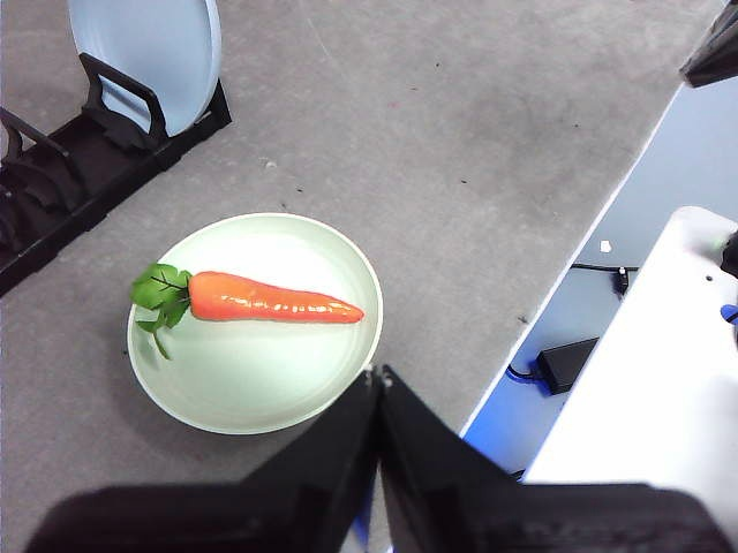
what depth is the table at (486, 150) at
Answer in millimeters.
556
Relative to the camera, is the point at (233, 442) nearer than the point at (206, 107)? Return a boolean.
True
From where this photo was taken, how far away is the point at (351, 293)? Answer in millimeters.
446
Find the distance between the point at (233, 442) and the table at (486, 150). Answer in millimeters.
379
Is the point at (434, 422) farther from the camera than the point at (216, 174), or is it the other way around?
point at (216, 174)
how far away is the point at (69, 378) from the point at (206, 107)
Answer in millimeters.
289
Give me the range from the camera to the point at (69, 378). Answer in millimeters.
415
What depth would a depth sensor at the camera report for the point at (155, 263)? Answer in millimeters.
431
